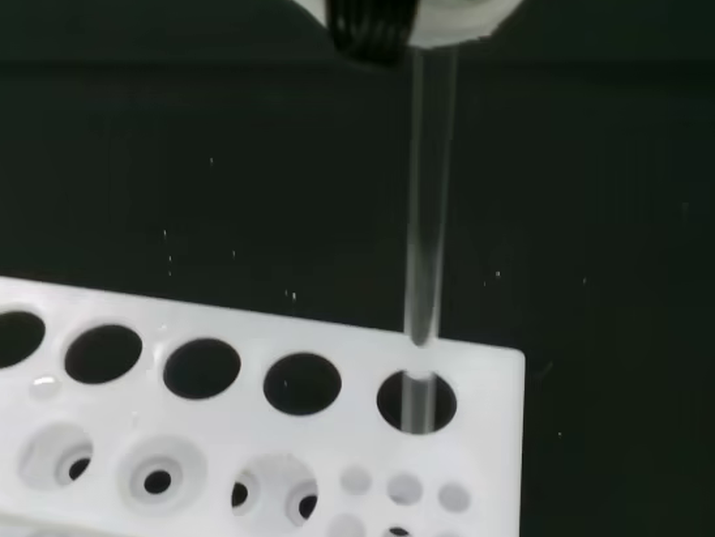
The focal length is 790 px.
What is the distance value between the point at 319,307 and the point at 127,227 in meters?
0.102

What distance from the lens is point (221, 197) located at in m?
0.386

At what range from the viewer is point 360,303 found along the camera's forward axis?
0.346 metres

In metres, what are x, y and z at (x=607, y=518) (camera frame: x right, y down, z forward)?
(0.089, 0.089, 0.288)

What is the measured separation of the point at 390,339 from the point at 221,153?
0.695 feet

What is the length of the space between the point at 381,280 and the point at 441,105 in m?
0.125

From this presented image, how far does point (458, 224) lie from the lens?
1.235 feet

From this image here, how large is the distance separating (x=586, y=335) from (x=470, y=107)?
0.150 m

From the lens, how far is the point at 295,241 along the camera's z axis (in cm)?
36.9

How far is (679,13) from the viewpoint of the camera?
0.485 metres

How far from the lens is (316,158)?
403 millimetres

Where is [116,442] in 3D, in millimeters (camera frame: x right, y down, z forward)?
(-62, 45, 204)

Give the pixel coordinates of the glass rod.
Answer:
(425, 234)

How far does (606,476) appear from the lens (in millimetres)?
298

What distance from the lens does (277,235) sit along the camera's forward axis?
370mm

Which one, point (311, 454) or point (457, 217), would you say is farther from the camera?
point (457, 217)

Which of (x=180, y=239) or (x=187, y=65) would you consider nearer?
(x=180, y=239)

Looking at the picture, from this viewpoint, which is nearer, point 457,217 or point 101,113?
point 457,217
